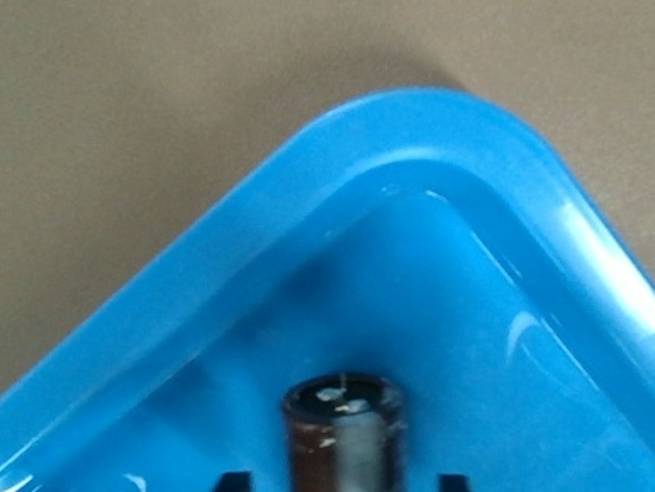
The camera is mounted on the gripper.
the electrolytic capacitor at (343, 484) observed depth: 5.9in
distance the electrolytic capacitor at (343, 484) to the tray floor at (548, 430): 2.3in
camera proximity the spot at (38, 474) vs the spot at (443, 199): the spot at (443, 199)
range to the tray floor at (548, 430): 6.6in
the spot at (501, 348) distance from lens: 6.5in
